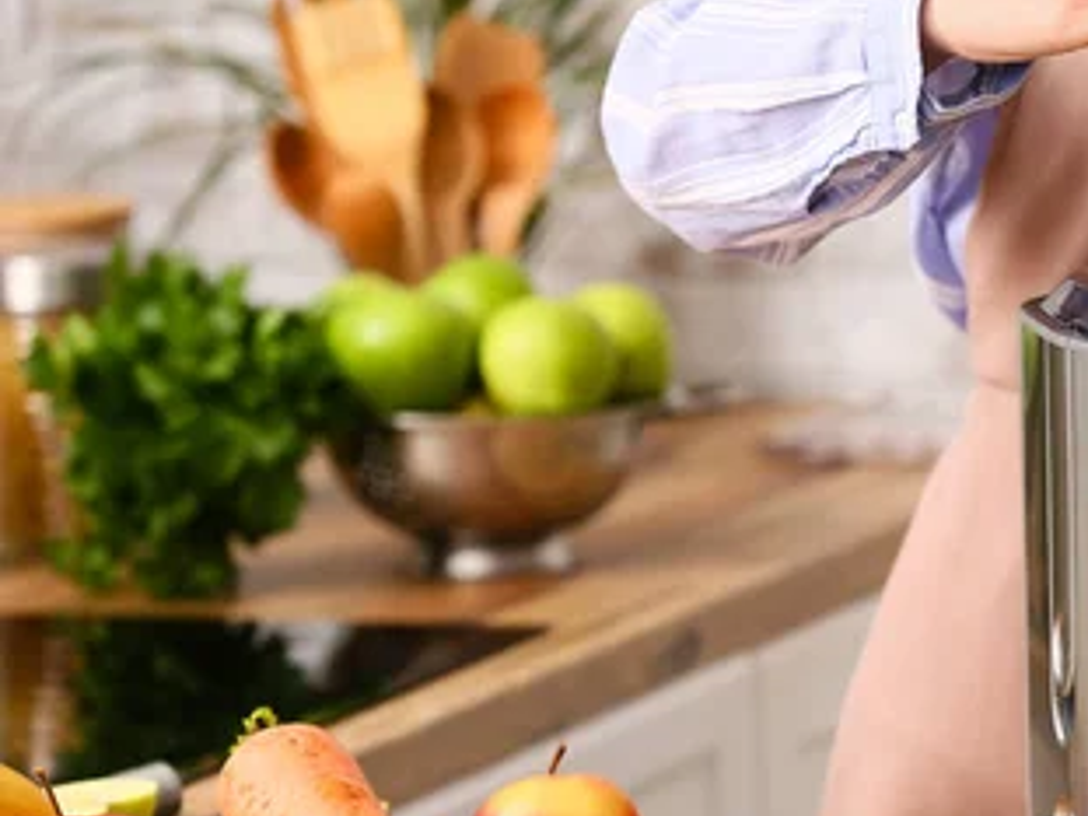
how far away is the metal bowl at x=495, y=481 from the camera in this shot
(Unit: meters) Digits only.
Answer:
3.01
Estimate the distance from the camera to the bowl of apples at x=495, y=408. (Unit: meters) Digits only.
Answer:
3.05
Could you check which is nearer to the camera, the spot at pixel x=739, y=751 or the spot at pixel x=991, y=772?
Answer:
spot at pixel x=991, y=772
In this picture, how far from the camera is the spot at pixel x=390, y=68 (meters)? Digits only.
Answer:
3.40
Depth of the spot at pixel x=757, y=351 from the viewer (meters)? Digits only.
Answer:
3.67
